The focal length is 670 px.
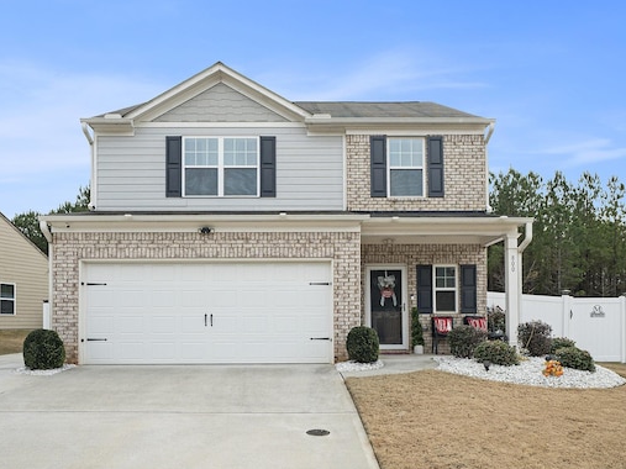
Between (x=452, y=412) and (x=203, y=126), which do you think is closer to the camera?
(x=452, y=412)

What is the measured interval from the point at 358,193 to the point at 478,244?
10.6 ft

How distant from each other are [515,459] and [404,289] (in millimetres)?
8716

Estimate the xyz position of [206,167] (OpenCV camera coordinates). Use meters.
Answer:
(-2.44, -1.55, 15.43)

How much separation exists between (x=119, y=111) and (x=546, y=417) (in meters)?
11.8

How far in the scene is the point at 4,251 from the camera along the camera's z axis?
1037 inches

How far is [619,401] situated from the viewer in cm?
1077

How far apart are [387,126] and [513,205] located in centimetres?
2023

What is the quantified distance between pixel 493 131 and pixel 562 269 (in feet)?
61.8

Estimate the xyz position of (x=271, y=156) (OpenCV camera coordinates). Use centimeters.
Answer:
(-97, -181, 1551)

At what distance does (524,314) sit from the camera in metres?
17.3

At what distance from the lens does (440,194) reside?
52.4 ft

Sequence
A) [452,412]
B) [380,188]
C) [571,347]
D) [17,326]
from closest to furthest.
[452,412]
[571,347]
[380,188]
[17,326]

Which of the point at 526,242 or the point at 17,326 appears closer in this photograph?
the point at 526,242

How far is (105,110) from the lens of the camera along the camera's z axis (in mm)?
16617

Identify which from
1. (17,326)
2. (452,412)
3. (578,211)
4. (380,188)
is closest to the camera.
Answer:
(452,412)

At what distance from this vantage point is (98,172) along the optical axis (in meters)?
15.5

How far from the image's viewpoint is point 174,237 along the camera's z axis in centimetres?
1399

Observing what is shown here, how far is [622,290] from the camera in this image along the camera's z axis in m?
35.9

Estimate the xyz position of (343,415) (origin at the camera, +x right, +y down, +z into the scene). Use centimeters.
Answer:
(44, 260, 960)

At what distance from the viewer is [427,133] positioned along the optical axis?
1621 cm

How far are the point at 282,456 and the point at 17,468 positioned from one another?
2.88m

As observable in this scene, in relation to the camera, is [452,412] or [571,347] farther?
[571,347]
